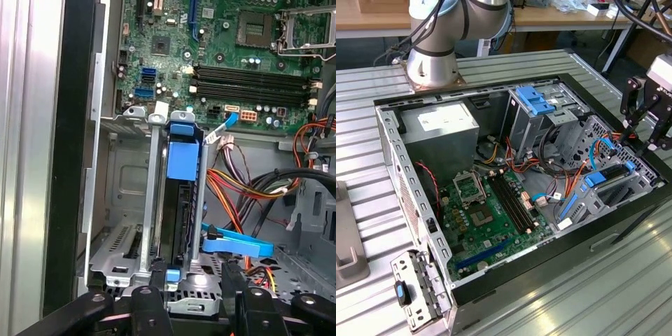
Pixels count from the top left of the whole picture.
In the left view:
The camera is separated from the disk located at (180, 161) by 19.8 cm.
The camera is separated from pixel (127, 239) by 28.6 cm.
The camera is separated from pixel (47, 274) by 18.4 cm.
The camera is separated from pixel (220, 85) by 32.9 cm.
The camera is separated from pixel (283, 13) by 32.7 cm.
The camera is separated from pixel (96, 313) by 9.2 cm.
